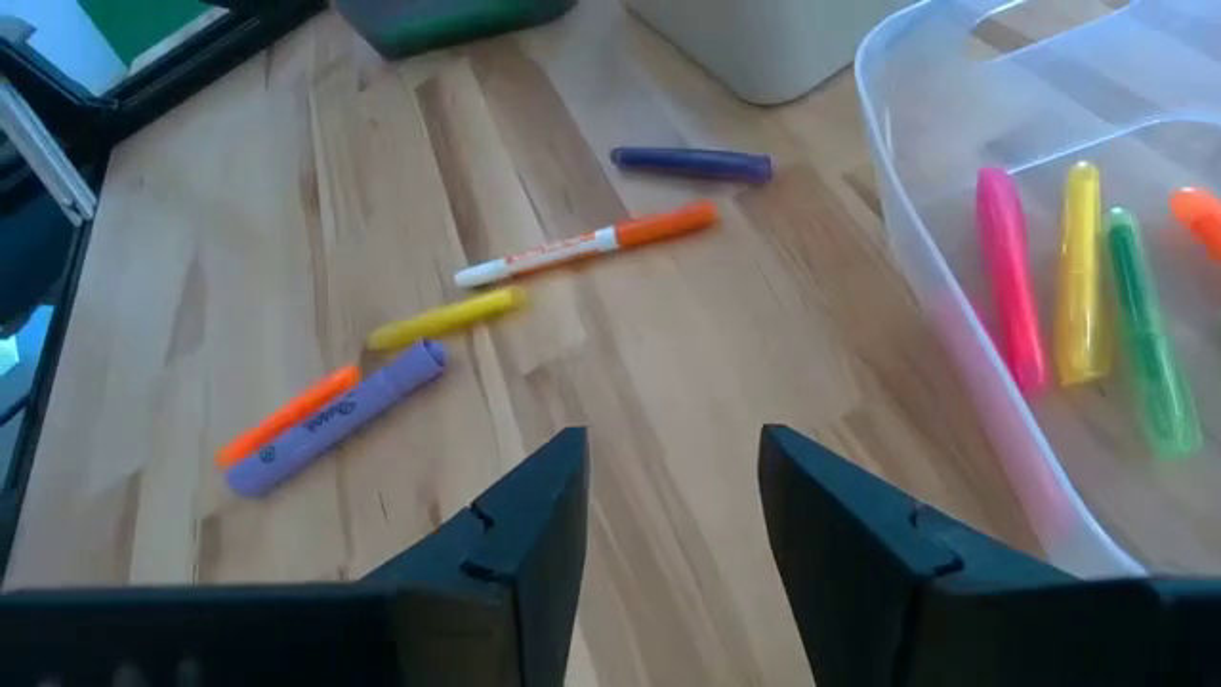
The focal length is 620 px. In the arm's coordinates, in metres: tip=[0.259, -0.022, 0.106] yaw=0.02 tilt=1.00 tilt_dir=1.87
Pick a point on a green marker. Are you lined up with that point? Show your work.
Green marker: pixel (1158, 382)
Spot straight below the gripper: (797, 585)
Error right in the image ≈ 0.116 m
Error up in the image ≈ 0.049 m
Image right, in the arm's axes = (cos(yaw), sin(yaw)) = (cos(0.02), sin(0.02)) = (1.000, 0.020)
Image up, in the arm's axes = (-sin(yaw), cos(yaw)) = (-0.020, 1.000)
Move = error right * image right + error up * image up = 0.116 * (1.000, 0.020) + 0.049 * (-0.020, 1.000) = (0.115, 0.051) m
Target = tip + move = (0.259, -0.022) + (0.115, 0.051) = (0.374, 0.029) m
Distance to move = sqrt(0.115^2 + 0.051^2) = 0.126 m
Lined up (within 0.02 m)? 0.126 >= 0.02, so no
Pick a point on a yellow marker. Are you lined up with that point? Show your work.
Yellow marker: pixel (447, 317)
Spot straight below the gripper: (797, 585)
Error right in the image ≈ -0.147 m
Error up in the image ≈ 0.136 m
Image right, in the arm's axes = (cos(yaw), sin(yaw)) = (cos(0.02), sin(0.02)) = (1.000, 0.020)
Image up, in the arm's axes = (-sin(yaw), cos(yaw)) = (-0.020, 1.000)
Move = error right * image right + error up * image up = -0.147 * (1.000, 0.020) + 0.136 * (-0.020, 1.000) = (-0.150, 0.133) m
Target = tip + move = (0.259, -0.022) + (-0.150, 0.133) = (0.109, 0.111) m
Distance to move = sqrt((-0.150)^2 + 0.133^2) = 0.200 m
Lined up (within 0.02 m)? 0.200 >= 0.02, so no
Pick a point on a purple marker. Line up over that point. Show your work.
Purple marker: pixel (294, 449)
Spot straight below the gripper: (797, 585)
Error right in the image ≈ -0.223 m
Error up in the image ≈ 0.076 m
Image right, in the arm's axes = (cos(yaw), sin(yaw)) = (cos(0.02), sin(0.02)) = (1.000, 0.020)
Image up, in the arm's axes = (-sin(yaw), cos(yaw)) = (-0.020, 1.000)
Move = error right * image right + error up * image up = -0.223 * (1.000, 0.020) + 0.076 * (-0.020, 1.000) = (-0.225, 0.072) m
Target = tip + move = (0.259, -0.022) + (-0.225, 0.072) = (0.034, 0.050) m
Distance to move = sqrt((-0.225)^2 + 0.072^2) = 0.236 m
Lined up to begin with (within 0.02 m)? 0.236 >= 0.02, so no
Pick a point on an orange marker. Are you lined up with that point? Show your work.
Orange marker: pixel (340, 380)
Spot straight below the gripper: (797, 585)
Error right in the image ≈ -0.208 m
Error up in the image ≈ 0.112 m
Image right, in the arm's axes = (cos(yaw), sin(yaw)) = (cos(0.02), sin(0.02)) = (1.000, 0.020)
Image up, in the arm's axes = (-sin(yaw), cos(yaw)) = (-0.020, 1.000)
Move = error right * image right + error up * image up = -0.208 * (1.000, 0.020) + 0.112 * (-0.020, 1.000) = (-0.210, 0.108) m
Target = tip + move = (0.259, -0.022) + (-0.210, 0.108) = (0.049, 0.086) m
Distance to move = sqrt((-0.210)^2 + 0.108^2) = 0.236 m
Lined up (within 0.02 m)? 0.236 >= 0.02, so no
